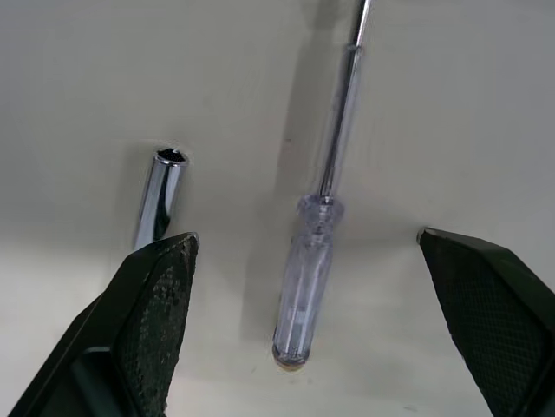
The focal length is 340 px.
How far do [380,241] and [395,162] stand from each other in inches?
0.95

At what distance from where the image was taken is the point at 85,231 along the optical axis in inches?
3.97

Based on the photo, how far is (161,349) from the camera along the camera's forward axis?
0.235 ft

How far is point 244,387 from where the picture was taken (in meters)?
0.133

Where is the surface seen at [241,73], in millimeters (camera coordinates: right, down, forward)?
(-10, -32, 80)

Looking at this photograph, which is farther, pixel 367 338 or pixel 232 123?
pixel 367 338

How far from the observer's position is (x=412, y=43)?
0.076 metres

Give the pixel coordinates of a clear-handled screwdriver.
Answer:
(303,294)

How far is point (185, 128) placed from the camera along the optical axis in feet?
0.282

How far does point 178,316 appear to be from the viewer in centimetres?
8.4

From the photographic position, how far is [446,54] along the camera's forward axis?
0.077 m

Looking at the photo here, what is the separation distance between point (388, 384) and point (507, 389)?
0.067 m

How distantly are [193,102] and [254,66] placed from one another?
1.7 cm

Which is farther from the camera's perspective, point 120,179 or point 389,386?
point 389,386

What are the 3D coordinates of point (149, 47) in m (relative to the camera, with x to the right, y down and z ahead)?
(-0.031, -0.038, 0.078)

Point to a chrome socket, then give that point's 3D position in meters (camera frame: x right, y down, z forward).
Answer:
(156,200), at (-0.035, -0.003, 0.094)

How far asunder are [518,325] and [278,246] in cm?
6.0

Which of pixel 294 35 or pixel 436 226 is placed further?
pixel 436 226

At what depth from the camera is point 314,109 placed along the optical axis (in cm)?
8.4
